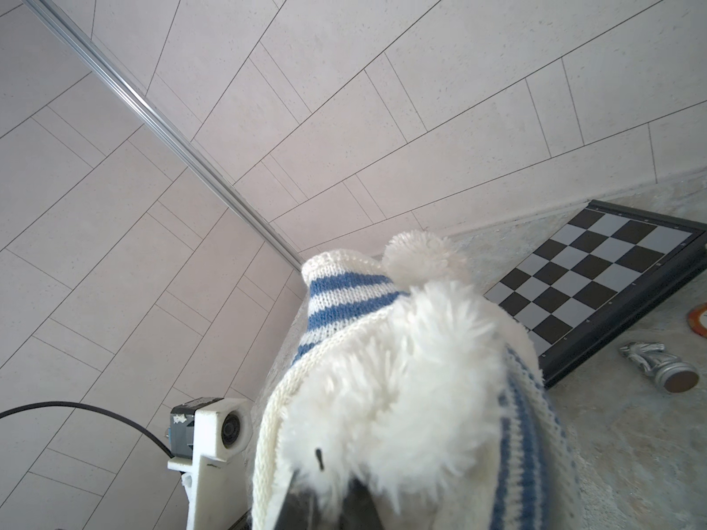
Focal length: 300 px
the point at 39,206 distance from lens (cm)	51.7
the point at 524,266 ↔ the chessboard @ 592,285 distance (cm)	7.9
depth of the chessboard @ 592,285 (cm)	36.8
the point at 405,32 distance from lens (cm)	43.3
